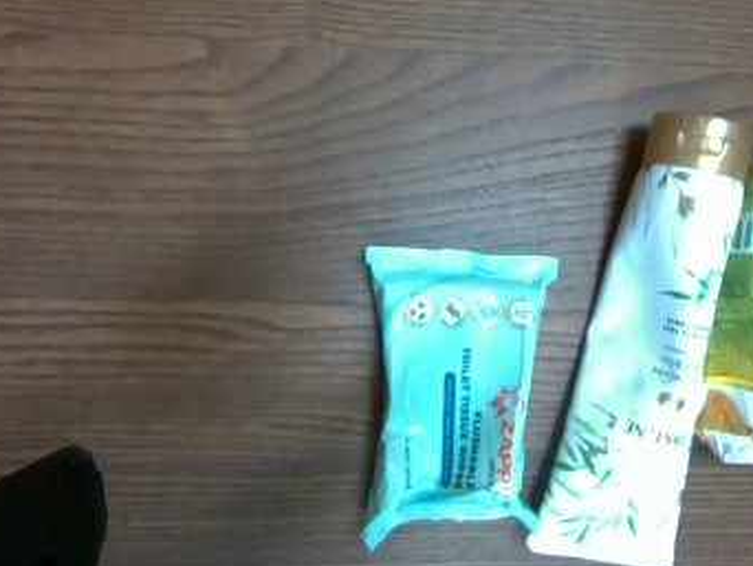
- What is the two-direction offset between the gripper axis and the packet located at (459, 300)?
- left by 0.1 in / down by 3.7 in
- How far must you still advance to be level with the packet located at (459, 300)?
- ~7.9 in
